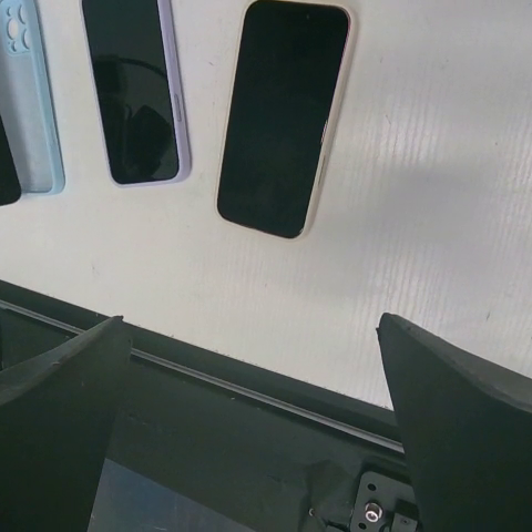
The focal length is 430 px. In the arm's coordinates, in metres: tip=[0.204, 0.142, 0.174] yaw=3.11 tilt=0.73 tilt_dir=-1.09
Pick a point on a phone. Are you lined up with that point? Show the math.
Phone: pixel (293, 43)
Spot straight below the gripper: (353, 237)
Error right in the picture ≈ -0.043 m
Error up in the picture ≈ 0.125 m
Picture right, in the arm's axes = (cos(yaw), sin(yaw)) = (cos(3.11), sin(3.11)) = (-1.000, 0.032)
Picture up, in the arm's axes = (-sin(yaw), cos(yaw)) = (-0.032, -1.000)
Move = error right × picture right + error up × picture up = -0.043 × (-1.000, 0.032) + 0.125 × (-0.032, -1.000) = (0.039, -0.126) m
Target = tip + move = (0.204, 0.142) + (0.039, -0.126) = (0.243, 0.016) m
Distance to move = √(0.039² + (-0.126)²) = 0.132 m
Lined up (within 0.02 m)? 0.132 ≥ 0.02, so no
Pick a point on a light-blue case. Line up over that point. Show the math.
Light-blue case: pixel (9, 32)
Spot straight below the gripper: (353, 237)
Error right in the picture ≈ -0.308 m
Error up in the picture ≈ 0.160 m
Picture right, in the arm's axes = (cos(yaw), sin(yaw)) = (cos(3.11), sin(3.11)) = (-1.000, 0.032)
Picture up, in the arm's axes = (-sin(yaw), cos(yaw)) = (-0.032, -1.000)
Move = error right × picture right + error up × picture up = -0.308 × (-1.000, 0.032) + 0.160 × (-0.032, -1.000) = (0.303, -0.170) m
Target = tip + move = (0.204, 0.142) + (0.303, -0.170) = (0.507, -0.028) m
Distance to move = √(0.303² + (-0.170)²) = 0.347 m
Lined up to begin with (within 0.02 m)? 0.347 ≥ 0.02, so no
